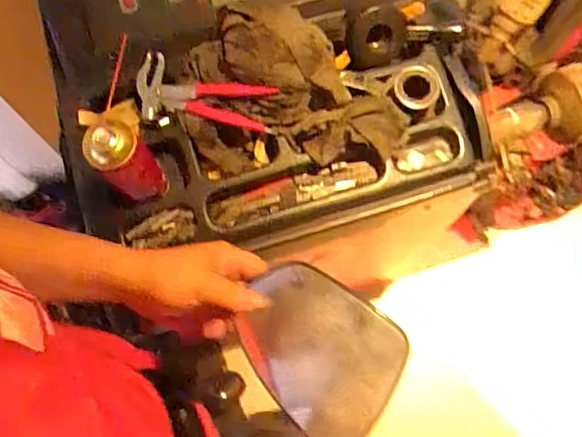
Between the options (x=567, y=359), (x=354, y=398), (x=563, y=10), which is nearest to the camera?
(x=354, y=398)

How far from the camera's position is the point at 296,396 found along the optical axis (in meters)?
0.461

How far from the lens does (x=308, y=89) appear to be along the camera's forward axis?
70.5 centimetres

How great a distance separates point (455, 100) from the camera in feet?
2.682

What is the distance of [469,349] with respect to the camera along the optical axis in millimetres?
1882

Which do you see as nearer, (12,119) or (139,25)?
(139,25)

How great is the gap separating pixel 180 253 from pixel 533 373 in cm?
165.3

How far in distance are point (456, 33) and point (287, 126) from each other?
11.52 inches

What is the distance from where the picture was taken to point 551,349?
68.50 inches

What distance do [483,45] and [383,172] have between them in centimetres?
107.2

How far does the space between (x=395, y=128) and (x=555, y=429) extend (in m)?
1.404

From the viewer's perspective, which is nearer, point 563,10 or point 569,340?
point 563,10

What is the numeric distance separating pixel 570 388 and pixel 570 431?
0.439ft

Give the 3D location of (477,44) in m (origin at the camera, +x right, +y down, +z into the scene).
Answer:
(0.573, -0.535, 1.624)

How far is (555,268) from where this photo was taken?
176.5 centimetres

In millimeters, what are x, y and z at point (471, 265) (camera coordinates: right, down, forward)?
(663, 171, 1919)

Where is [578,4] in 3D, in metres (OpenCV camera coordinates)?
(0.811, -0.604, 1.499)

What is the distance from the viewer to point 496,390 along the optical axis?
5.920 ft

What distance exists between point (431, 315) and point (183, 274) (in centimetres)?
163.9

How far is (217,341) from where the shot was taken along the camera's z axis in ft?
1.643

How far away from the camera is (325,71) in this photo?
0.703 meters

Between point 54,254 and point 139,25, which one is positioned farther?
point 139,25

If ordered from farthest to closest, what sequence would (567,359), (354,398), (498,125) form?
(567,359)
(498,125)
(354,398)
